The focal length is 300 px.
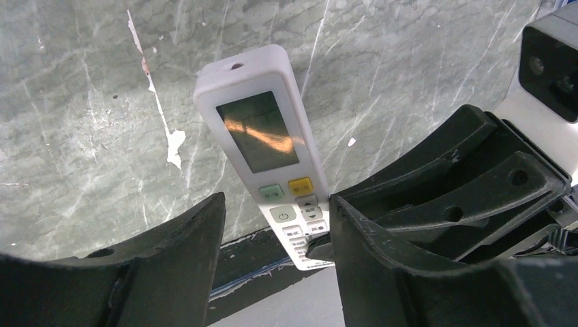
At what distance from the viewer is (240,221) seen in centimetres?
29.7

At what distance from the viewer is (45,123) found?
0.182m

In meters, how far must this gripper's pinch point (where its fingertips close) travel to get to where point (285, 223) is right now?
0.015

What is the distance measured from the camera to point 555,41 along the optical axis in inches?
5.11

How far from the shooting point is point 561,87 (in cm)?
13.8

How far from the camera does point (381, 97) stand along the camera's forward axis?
0.299 meters

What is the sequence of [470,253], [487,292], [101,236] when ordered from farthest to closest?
[101,236], [470,253], [487,292]

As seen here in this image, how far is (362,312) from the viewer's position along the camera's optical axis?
81mm

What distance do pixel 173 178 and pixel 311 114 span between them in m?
0.133

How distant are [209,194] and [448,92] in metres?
0.293

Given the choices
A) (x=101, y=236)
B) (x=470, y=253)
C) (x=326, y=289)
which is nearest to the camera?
(x=470, y=253)

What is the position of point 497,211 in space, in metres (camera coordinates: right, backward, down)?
(0.099, -0.138, 0.022)

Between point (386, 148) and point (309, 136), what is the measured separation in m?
0.250

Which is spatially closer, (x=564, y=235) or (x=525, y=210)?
(x=525, y=210)

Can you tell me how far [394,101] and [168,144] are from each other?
0.228 metres

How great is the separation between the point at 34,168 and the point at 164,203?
9.0cm

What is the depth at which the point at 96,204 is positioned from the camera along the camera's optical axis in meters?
0.222

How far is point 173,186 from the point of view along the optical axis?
0.800 ft

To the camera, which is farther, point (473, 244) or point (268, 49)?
point (473, 244)

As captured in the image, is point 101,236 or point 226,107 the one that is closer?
point 226,107

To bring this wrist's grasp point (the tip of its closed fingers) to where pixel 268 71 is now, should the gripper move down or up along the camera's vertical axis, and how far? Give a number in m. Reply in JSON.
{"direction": "up", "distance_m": 0.048}

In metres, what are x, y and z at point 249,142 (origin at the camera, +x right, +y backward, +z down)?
(-0.015, -0.115, -0.009)

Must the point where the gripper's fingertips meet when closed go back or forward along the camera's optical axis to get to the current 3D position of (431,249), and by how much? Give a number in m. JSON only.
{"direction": "forward", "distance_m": 0.025}

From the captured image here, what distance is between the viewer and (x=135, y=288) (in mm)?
63

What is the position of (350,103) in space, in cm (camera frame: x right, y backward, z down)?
(6.0, -28.5, -6.0)

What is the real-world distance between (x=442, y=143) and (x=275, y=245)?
0.742 ft

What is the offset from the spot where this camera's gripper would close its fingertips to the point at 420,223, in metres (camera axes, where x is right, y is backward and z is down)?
(0.076, -0.005, 0.013)
